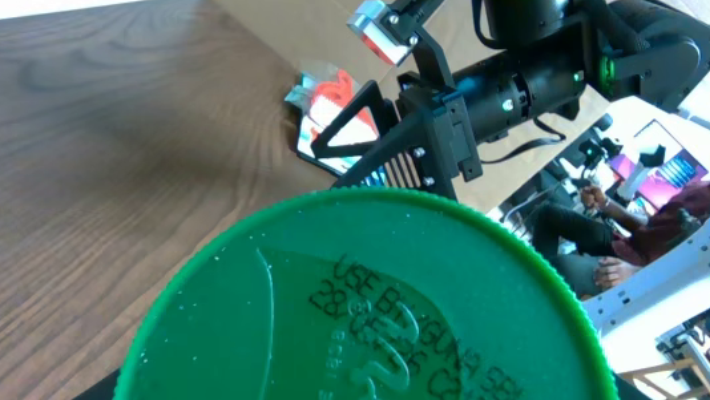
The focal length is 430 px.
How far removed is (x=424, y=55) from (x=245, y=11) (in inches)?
25.72

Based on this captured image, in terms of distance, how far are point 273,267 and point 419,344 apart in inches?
0.96

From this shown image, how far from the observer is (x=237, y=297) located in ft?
0.209

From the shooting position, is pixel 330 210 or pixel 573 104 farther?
pixel 573 104

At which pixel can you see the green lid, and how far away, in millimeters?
(371, 326), 64 millimeters

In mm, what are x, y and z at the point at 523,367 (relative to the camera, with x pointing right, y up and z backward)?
(24, -24, -61)

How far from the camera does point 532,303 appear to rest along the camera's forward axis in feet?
0.208

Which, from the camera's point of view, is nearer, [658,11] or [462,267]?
[462,267]

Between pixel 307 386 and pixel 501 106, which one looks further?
pixel 501 106

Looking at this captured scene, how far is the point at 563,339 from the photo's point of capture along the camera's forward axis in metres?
0.061

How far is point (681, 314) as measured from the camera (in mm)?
440

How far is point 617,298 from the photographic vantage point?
1.528ft

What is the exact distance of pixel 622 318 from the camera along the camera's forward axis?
0.454 m

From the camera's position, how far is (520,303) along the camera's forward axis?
6.4 cm

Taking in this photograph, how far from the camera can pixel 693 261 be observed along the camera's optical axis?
0.417 metres

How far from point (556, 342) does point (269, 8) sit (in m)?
0.877

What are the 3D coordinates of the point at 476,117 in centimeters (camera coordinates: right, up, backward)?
(8.3, 5.6, -29.3)

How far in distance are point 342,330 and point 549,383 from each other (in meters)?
0.030
